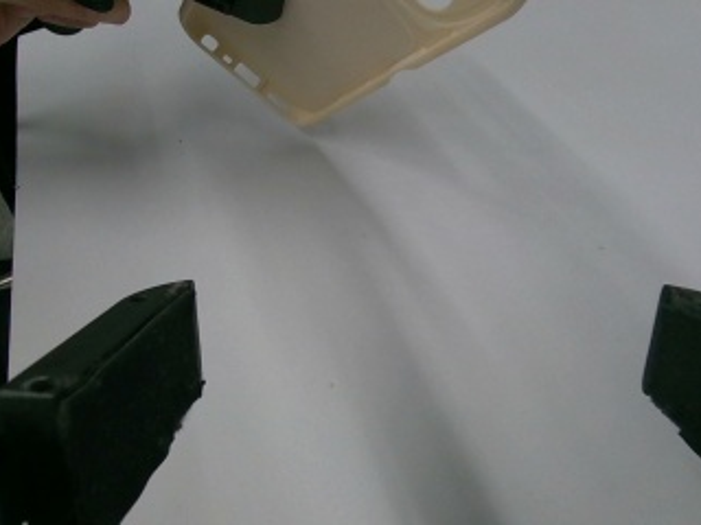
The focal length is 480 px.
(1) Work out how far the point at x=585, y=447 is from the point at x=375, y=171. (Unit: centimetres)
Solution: Approx. 16.1 cm.
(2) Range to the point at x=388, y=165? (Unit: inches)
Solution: Approx. 10.0 in.
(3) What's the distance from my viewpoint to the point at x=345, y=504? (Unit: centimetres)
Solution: Approx. 16.6 cm.
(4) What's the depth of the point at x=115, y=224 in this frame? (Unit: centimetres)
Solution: Approx. 27.7 cm.
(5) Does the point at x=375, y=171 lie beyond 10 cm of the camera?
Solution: Yes.
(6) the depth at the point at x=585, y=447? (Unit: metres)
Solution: Approx. 0.158 m.
